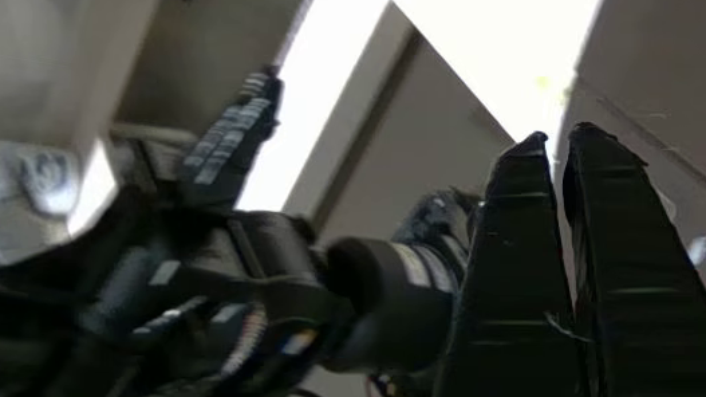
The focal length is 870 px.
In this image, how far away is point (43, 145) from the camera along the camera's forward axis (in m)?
1.401

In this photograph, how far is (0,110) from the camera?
139.6cm

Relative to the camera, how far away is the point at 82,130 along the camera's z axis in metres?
1.328

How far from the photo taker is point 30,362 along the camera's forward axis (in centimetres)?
43.8

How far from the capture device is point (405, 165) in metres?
0.912

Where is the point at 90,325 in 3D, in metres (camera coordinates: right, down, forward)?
(-0.123, 0.062, 0.444)

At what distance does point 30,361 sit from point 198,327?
0.250 ft

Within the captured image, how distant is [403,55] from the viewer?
32.30 inches

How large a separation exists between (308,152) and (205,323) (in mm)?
404

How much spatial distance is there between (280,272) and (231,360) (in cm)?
5.4

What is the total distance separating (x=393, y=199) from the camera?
93.6 centimetres

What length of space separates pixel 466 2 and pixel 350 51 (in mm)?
168

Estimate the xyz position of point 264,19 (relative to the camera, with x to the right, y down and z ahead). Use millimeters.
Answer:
(-123, -257, 1306)

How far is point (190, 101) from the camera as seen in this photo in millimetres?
1356

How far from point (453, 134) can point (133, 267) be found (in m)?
0.533

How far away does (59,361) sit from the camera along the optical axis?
1.484 feet

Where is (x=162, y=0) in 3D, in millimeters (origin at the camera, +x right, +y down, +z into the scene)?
(-250, -265, 1237)

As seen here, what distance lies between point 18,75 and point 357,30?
2.522 feet
